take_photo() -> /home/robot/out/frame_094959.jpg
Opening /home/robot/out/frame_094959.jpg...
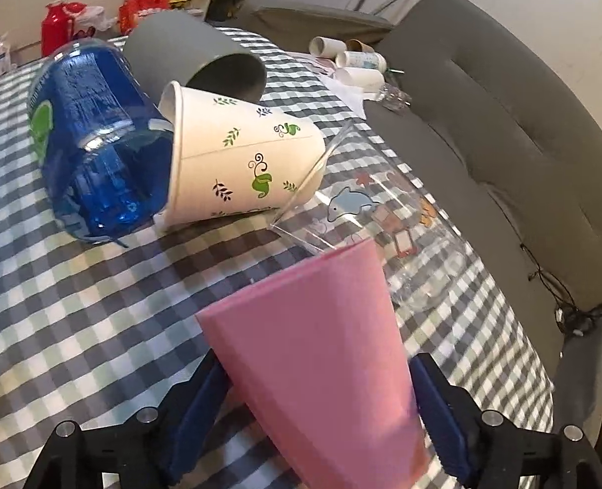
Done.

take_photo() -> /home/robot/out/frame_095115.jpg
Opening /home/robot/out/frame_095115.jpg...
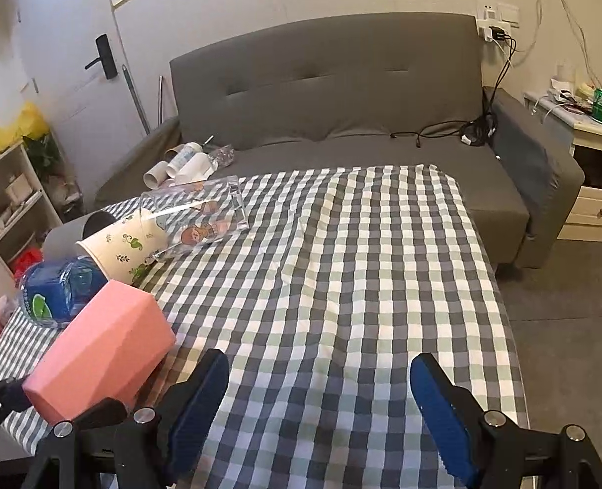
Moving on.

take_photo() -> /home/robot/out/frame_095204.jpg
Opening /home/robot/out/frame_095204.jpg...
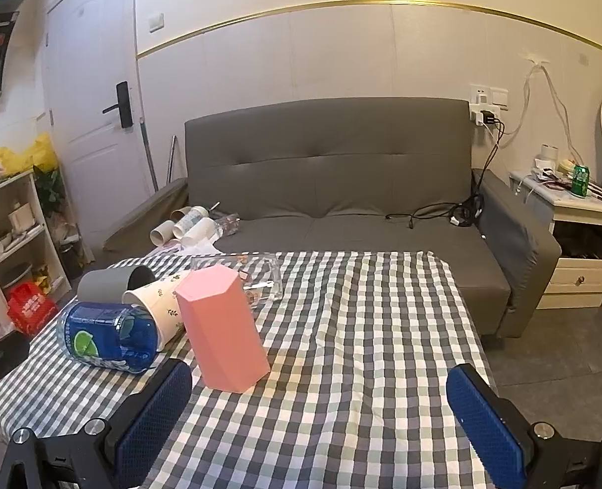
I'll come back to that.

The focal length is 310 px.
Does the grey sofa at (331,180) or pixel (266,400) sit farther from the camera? The grey sofa at (331,180)
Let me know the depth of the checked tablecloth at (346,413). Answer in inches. 8.1 inches
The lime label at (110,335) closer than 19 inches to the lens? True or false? True
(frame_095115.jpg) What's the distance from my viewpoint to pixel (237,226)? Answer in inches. 11.6 inches
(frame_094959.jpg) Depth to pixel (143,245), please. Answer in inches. 5.7 inches
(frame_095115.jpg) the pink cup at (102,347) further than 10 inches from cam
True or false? False
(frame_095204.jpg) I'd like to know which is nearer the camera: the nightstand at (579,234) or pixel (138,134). The nightstand at (579,234)
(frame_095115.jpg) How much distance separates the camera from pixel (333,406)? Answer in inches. 6.0 inches
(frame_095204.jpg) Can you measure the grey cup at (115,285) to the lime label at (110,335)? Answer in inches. 3.6 inches
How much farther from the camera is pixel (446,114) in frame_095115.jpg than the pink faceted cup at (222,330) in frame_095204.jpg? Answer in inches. 26.4 inches
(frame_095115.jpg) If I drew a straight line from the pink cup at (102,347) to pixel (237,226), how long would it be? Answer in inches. 7.1 inches
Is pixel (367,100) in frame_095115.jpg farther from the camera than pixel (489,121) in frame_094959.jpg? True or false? True
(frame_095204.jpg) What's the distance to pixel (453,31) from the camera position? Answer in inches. 35.2 inches
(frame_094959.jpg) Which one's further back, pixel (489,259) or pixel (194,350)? Pixel (489,259)
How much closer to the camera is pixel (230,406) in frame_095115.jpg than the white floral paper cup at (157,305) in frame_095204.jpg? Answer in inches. 4.5 inches
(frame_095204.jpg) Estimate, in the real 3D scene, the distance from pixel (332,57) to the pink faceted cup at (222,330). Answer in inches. 46.8 inches
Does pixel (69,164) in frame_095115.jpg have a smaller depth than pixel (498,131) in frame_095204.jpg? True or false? False
